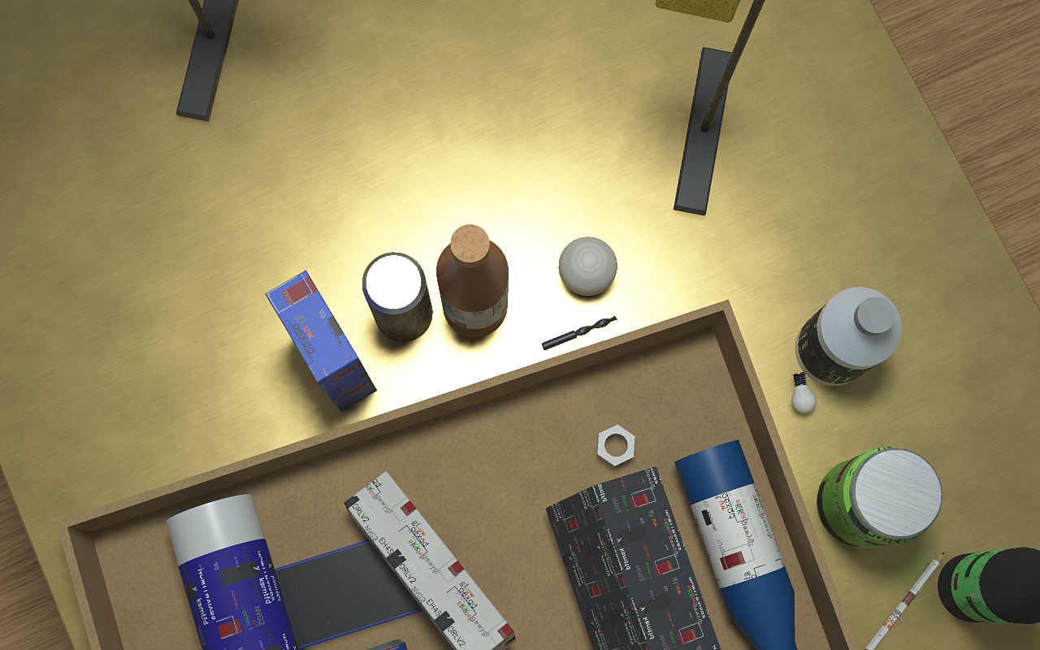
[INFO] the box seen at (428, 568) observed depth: 1.22 m
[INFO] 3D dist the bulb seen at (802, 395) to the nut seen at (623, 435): 0.16 m
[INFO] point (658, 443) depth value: 1.31 m
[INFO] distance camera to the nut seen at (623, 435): 1.29 m
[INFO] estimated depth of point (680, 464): 1.26 m
